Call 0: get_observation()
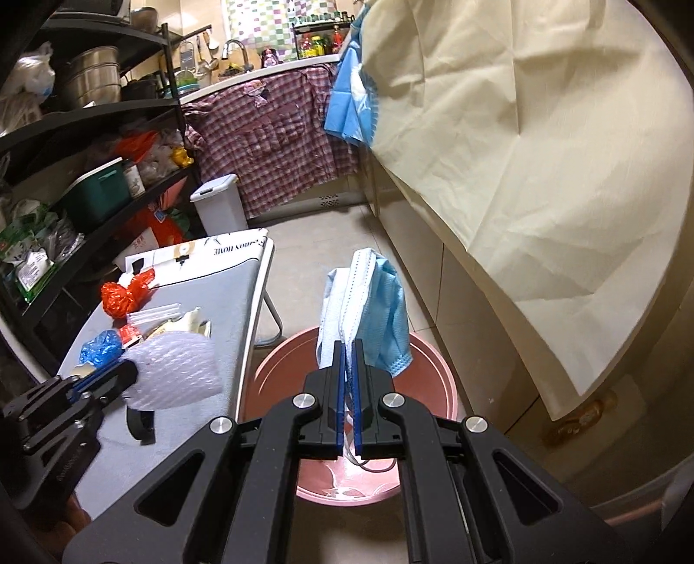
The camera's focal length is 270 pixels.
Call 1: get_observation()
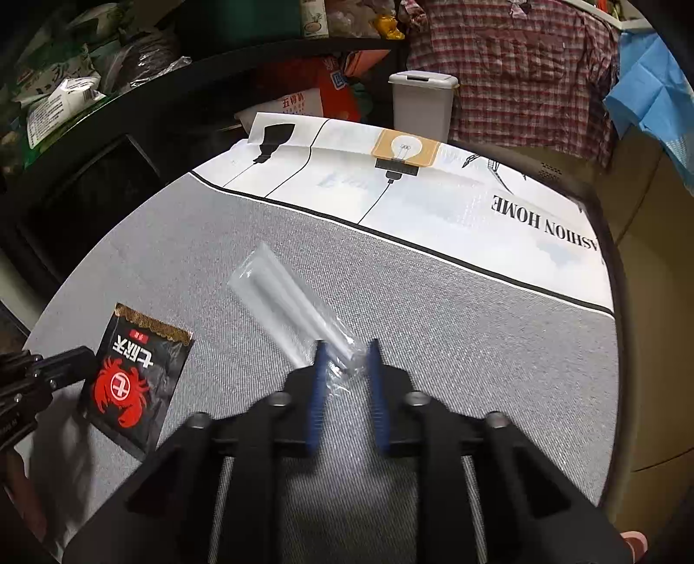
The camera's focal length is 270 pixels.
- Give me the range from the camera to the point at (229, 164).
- 11.1 inches.
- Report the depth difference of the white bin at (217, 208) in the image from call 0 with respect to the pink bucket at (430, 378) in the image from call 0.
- 29.5 inches.
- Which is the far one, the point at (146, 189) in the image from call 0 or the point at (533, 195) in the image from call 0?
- The point at (146, 189) in the image from call 0.
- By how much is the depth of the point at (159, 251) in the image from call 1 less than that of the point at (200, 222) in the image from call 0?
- 39.8 inches.
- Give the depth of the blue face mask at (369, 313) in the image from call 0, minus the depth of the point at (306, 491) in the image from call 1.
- 2.0 inches.
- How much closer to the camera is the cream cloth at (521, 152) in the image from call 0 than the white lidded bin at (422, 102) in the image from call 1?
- 20.4 inches.
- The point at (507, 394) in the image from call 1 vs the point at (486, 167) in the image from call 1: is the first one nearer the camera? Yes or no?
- Yes.
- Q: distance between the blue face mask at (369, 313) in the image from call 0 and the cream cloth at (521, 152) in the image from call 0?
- 5.6 inches.
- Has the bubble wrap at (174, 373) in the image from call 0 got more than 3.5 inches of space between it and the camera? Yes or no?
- Yes.
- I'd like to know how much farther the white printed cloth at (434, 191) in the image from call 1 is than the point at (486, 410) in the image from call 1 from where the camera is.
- 4.0 inches.
